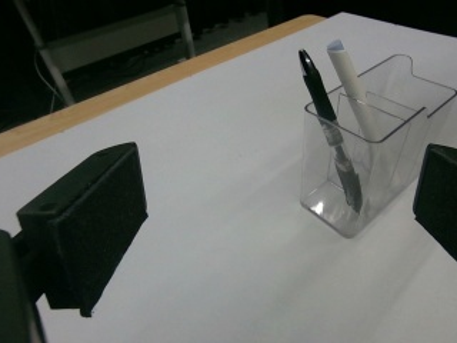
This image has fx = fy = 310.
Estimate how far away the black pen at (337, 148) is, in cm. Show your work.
Real span ≈ 12.0 cm
Edges: (304, 50), (359, 210)
Span in pixels = √((359 − 304)² + (210 − 50)²) = 169 px
Depth = focal length × real span / span in pixels = 310 × 12.0 / 169 = 22.0 cm
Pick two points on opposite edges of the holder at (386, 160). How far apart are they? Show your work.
Real span ≈ 15.4 cm
Edges: (311, 210), (412, 72)
Span in pixels = √((412 − 311)² + (210 − 72)²) = 171 px
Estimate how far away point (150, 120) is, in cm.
40.8
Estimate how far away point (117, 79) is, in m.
2.040
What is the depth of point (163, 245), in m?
0.265
